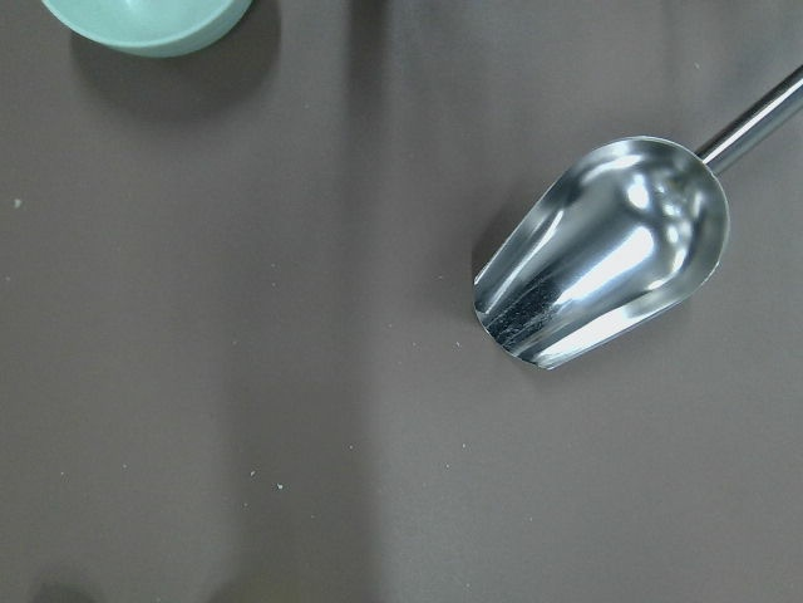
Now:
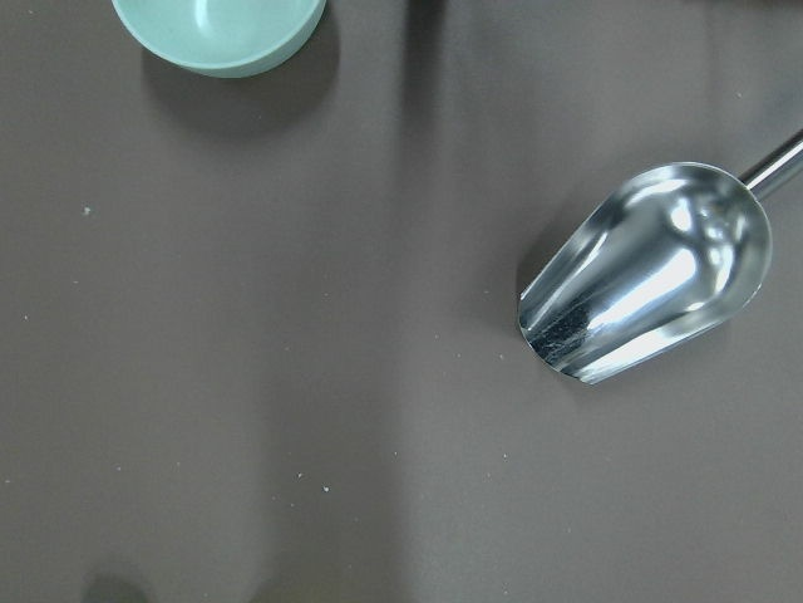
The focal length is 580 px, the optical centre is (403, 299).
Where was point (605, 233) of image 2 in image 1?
[561, 211]
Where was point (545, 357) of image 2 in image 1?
[502, 343]
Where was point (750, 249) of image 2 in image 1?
[709, 226]
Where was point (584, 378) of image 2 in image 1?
[542, 363]
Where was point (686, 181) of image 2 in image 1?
[643, 157]
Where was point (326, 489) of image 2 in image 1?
[280, 486]
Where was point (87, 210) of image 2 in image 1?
[17, 202]
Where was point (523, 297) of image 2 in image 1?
[478, 280]
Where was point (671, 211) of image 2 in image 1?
[628, 188]
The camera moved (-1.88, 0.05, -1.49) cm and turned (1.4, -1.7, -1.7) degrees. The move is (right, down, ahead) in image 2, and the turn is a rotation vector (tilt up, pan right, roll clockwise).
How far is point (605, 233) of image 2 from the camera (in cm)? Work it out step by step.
In image 1: (561, 211)
Lens distortion: small
With the camera's turn undone = (561, 211) rotated by (-1.4, 1.7, 1.7) degrees = (581, 230)
Disparity in x = 581 − 605 = -24 px
Pixels from centre = 581 − 403 = 178 px
Depth = (focal length × move right − pixels from centre × move ahead) ÷ disparity = (580 × (-1.88) − 178 × (-1.49)) ÷ (-24) = (-1090.4 − (-265.22)) ÷ (-24) = -825.18 ÷ (-24) = 34.4 cm
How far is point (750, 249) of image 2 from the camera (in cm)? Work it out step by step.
In image 1: (709, 226)
Lens distortion: small
With the camera's turn undone = (709, 226) rotated by (-1.4, 1.7, 1.7) degrees = (732, 249)
Disparity in x = 732 − 750 = -18 px
Pixels from centre = 732 − 403 = 329 px
Depth = (focal length × move right − pixels from centre × move ahead) ÷ disparity = (580 × (-1.88) − 329 × (-1.49)) ÷ (-18) = (-1090.4 − (-490.21)) ÷ (-18) = -600.19 ÷ (-18) = 33.3 cm
